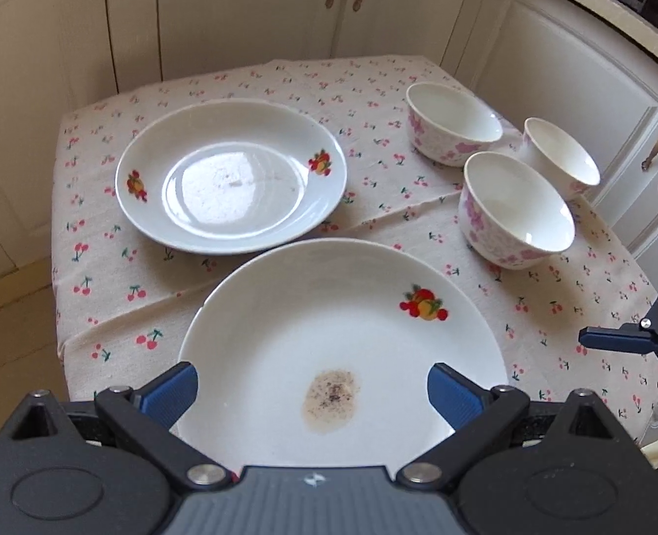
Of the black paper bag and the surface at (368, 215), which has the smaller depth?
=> I can't find the black paper bag in this picture.
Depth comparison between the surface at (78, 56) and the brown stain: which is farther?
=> Of the surface at (78, 56) and the brown stain, the one farther from the camera is the surface at (78, 56).
